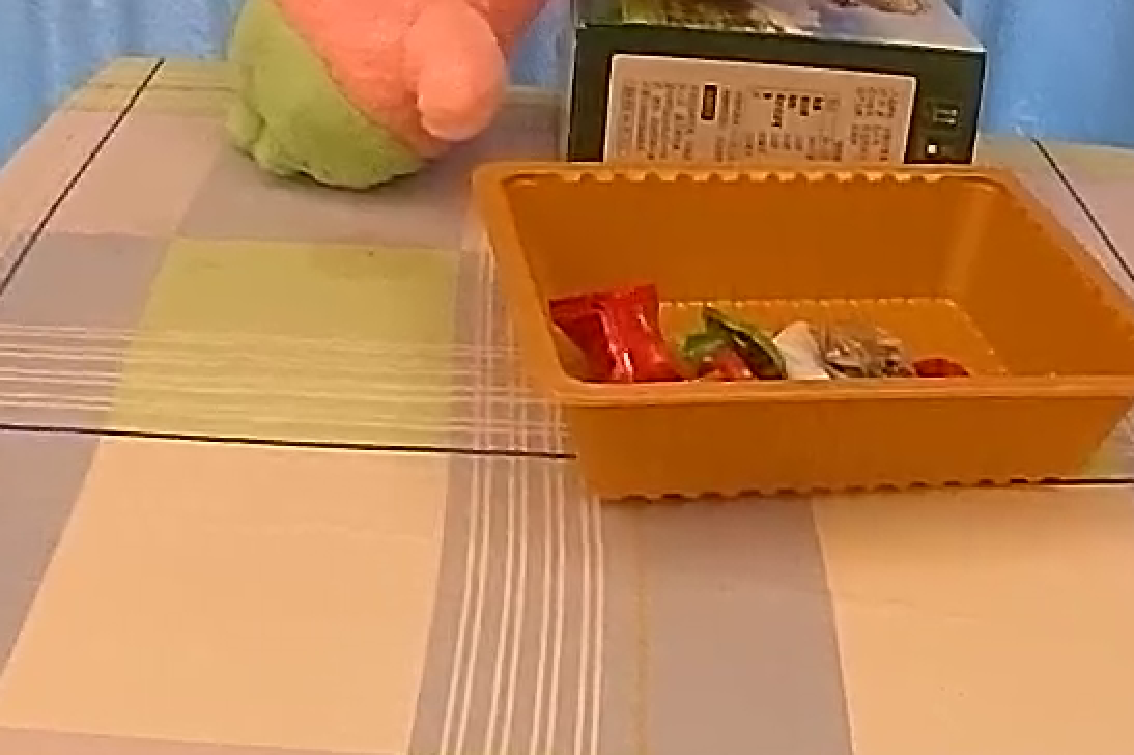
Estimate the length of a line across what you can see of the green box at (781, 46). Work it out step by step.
Actual span ≈ 20.5 cm
Edges: (571, 51), (979, 43)
Span in pixels = sqrt((979 - 571)^2 + (51 - 43)^2) = 408 px
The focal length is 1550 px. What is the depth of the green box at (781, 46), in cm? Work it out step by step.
Depth = focal length * actual span / span in pixels = 1550 * 20.5 / 408 = 77.9 cm
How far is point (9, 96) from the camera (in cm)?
129.9
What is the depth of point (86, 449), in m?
0.61
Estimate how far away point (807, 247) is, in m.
0.77
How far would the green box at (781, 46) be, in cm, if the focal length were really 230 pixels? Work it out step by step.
Depth = focal length * actual span / span in pixels = 230 * 20.5 / 408 = 11.6 cm
